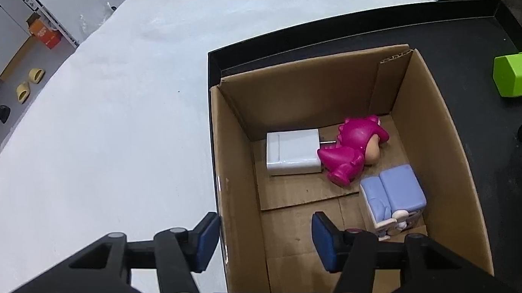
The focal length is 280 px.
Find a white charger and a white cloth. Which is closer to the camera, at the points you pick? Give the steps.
White charger: pixel (293, 153), depth ≈ 23.9 cm
White cloth: pixel (137, 69), depth ≈ 39.4 cm
Depths: 23.9 < 39.4
Closer to the camera: white charger
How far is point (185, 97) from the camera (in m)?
0.34
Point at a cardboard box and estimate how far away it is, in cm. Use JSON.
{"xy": [302, 226], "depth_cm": 23.8}
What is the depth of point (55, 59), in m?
1.40
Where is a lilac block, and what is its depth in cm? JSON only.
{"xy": [393, 192], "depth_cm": 18.9}
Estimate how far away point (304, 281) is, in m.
0.22
